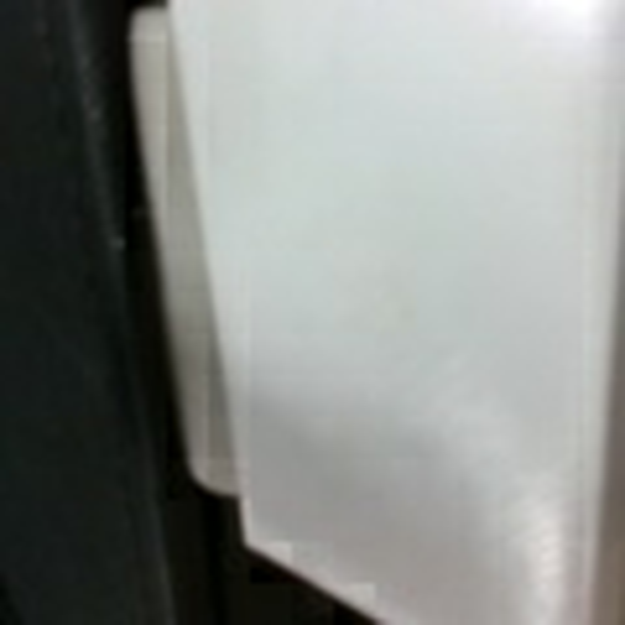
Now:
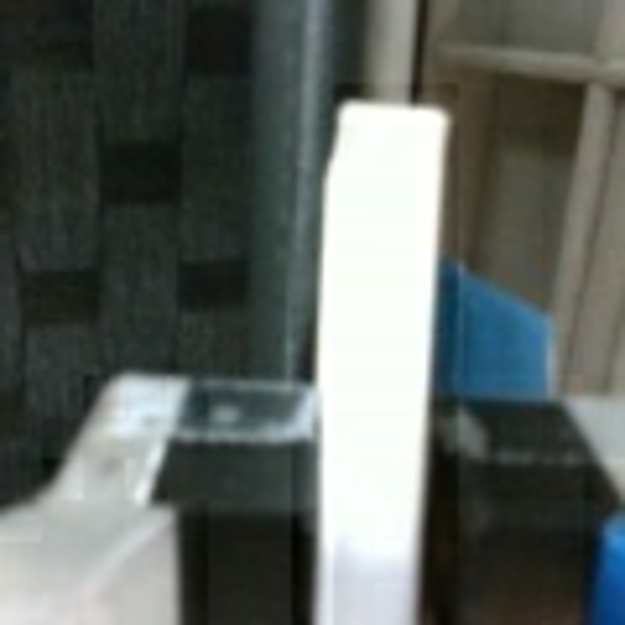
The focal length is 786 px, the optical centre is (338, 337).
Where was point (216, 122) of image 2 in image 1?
out of view
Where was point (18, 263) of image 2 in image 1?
out of view
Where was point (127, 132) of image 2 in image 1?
out of view
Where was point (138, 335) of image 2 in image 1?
out of view
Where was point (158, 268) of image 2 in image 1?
out of view
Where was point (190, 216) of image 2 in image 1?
out of view
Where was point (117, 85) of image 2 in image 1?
out of view
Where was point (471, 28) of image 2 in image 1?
out of view
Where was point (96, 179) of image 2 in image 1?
out of view
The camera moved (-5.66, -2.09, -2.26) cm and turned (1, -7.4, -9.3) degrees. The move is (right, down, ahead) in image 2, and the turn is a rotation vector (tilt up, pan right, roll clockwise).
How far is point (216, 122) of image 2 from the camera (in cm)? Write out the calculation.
Same point in image 1: out of view, so can't triangulate
Estimated depth ≈ 35.8 cm
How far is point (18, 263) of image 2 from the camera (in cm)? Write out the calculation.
Same point in image 1: out of view, so can't triangulate
Estimated depth ≈ 36.1 cm
